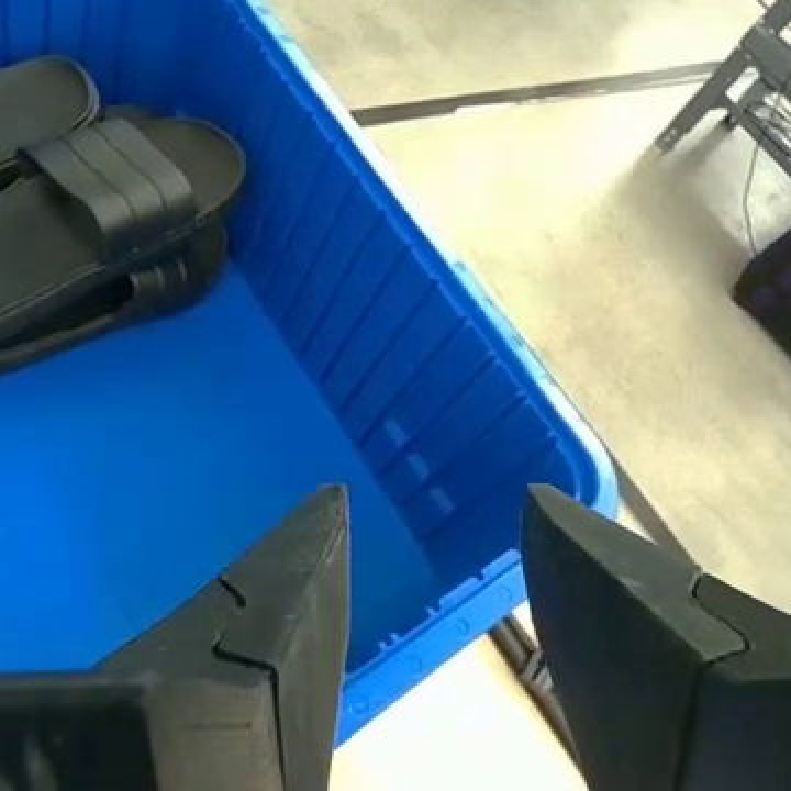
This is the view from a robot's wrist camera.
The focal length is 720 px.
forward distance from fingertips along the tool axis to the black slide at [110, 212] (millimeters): 391
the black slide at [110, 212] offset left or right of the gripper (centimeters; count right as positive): -19
